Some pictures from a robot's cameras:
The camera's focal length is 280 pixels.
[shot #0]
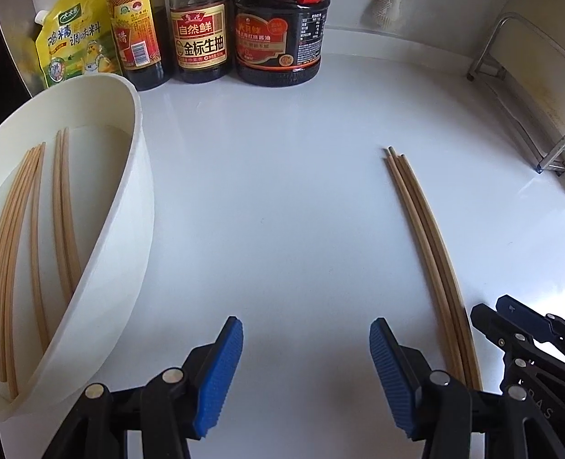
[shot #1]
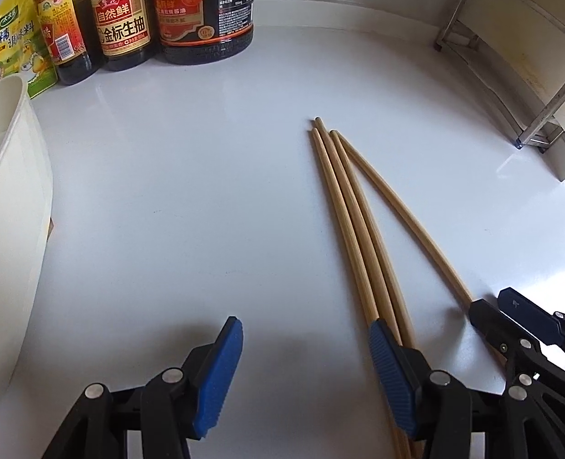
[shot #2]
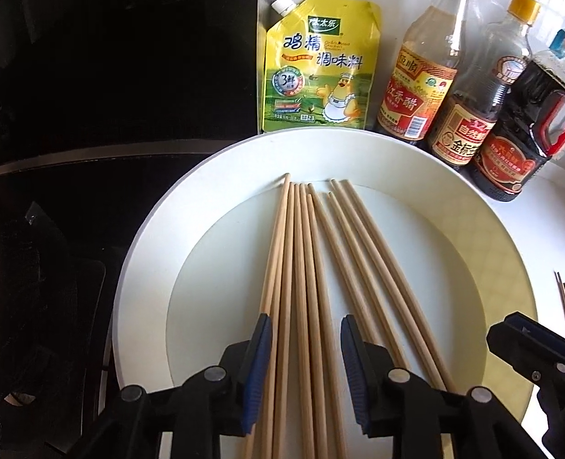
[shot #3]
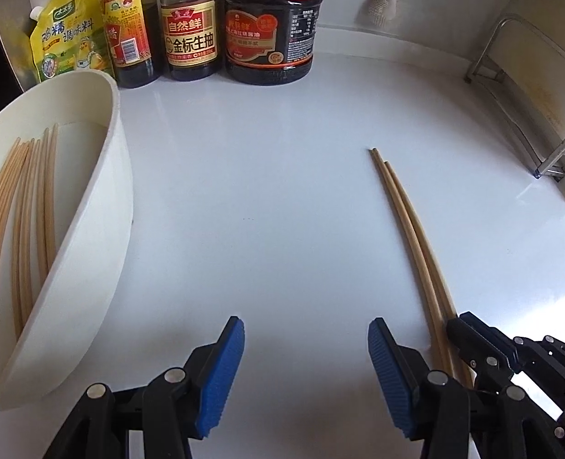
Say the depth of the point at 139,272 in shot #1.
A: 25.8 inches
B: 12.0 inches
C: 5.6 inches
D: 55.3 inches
C: 5.6 inches
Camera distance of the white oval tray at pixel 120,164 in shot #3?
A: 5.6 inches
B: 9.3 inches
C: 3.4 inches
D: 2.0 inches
A: 5.6 inches
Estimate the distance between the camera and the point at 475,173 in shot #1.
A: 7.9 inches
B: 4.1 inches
A: 7.9 inches
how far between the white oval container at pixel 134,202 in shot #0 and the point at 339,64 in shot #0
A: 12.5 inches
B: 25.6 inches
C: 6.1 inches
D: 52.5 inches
A: 12.5 inches
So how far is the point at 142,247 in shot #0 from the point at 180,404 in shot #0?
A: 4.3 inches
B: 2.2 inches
A: 4.3 inches
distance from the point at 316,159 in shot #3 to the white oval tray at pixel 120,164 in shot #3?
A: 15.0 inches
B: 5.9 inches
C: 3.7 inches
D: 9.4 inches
B: 5.9 inches
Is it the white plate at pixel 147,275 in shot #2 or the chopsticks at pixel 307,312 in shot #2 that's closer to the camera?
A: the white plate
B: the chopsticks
A: the white plate
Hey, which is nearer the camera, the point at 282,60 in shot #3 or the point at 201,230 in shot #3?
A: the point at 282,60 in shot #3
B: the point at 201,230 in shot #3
B: the point at 201,230 in shot #3
